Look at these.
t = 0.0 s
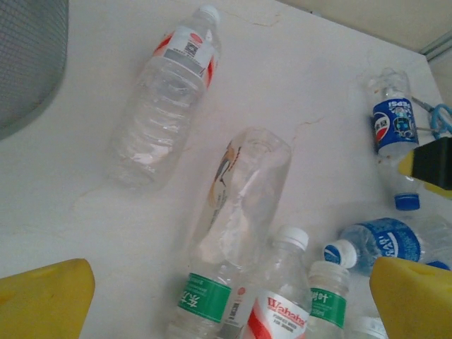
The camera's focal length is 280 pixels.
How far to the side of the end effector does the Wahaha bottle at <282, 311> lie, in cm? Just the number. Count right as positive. 4.3
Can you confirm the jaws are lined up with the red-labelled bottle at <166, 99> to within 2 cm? No
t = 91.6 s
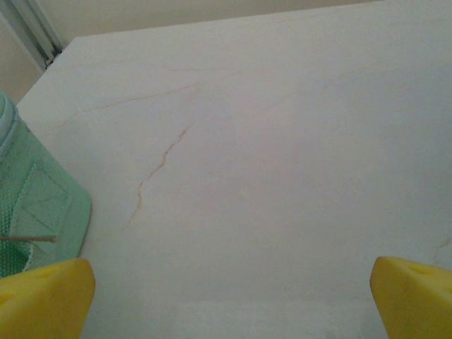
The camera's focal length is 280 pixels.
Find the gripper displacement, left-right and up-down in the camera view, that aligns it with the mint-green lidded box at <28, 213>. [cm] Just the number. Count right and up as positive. (-9.1, 0.0)
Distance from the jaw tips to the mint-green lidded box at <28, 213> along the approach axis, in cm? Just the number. 3.3
